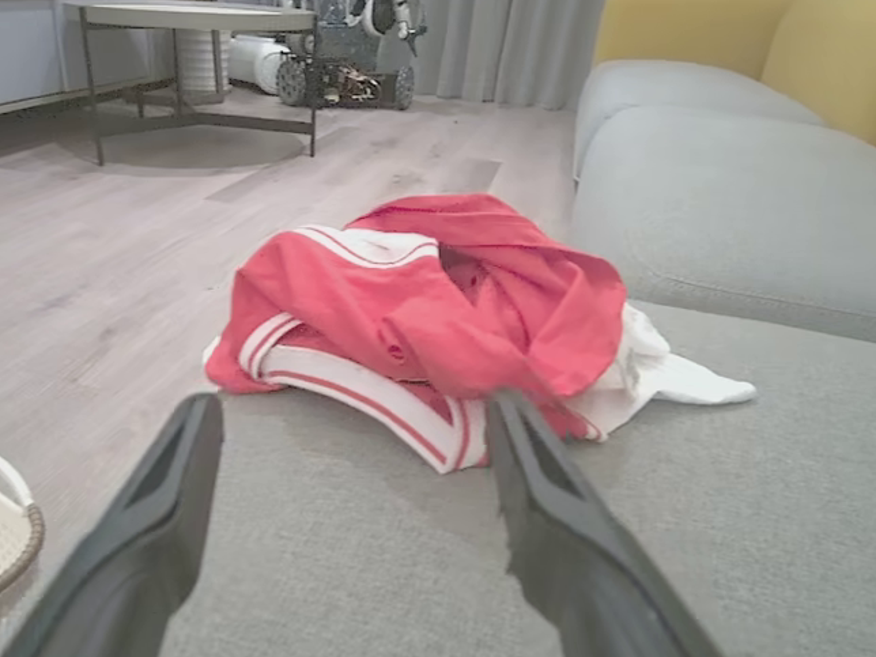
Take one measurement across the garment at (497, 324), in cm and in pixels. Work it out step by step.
Physical size ≈ 14.1 cm
Endpoints: (441, 471), (535, 226)
Size in pixels = √((535 - 441)² + (471 - 226)²) = 262 px
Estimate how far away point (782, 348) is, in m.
0.445
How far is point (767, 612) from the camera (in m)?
0.253
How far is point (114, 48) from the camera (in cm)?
250.7
